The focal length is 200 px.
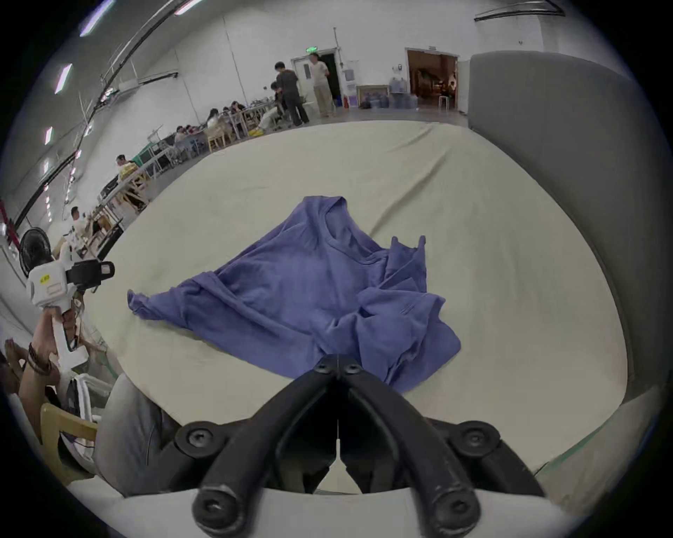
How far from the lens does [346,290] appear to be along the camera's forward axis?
0.842 ft

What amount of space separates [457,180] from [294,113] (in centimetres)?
449.3

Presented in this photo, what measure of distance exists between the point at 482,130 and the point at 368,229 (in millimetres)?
1033

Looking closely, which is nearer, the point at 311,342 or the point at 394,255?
the point at 311,342

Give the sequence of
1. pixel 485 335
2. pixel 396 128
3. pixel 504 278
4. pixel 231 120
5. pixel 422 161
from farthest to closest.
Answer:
pixel 231 120, pixel 396 128, pixel 422 161, pixel 504 278, pixel 485 335

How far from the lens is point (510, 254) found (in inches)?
10.19

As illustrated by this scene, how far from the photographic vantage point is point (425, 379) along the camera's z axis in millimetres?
182

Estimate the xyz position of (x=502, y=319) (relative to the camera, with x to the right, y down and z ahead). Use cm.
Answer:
(22.2, 6.8, 20.0)

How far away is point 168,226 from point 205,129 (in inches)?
211.65

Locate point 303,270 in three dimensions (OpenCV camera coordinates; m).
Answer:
(-0.051, 0.002, 0.300)

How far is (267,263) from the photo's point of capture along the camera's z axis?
0.315 m

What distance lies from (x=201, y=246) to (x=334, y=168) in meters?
0.422

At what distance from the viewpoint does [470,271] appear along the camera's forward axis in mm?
256

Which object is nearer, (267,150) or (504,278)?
(504,278)

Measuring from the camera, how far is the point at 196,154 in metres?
4.450

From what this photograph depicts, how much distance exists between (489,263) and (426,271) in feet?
0.386

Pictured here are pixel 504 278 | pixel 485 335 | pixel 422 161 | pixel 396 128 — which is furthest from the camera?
pixel 396 128

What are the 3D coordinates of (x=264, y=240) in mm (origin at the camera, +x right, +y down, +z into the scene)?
(-133, -54, 353)

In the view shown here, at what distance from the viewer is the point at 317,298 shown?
0.266 meters

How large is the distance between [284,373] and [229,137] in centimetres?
607.1

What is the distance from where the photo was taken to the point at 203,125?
4.215m

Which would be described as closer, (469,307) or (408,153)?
(469,307)

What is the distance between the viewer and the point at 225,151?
1.170 meters
